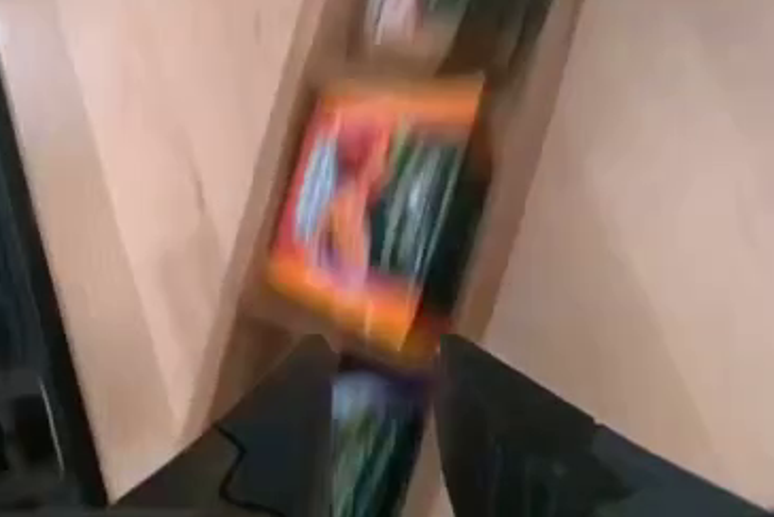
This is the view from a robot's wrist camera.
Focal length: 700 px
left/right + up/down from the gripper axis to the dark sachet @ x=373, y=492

right 4 mm, down 71 mm

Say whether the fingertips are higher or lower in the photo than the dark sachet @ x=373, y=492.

higher

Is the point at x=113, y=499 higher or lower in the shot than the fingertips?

lower

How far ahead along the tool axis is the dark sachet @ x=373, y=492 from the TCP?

59 mm

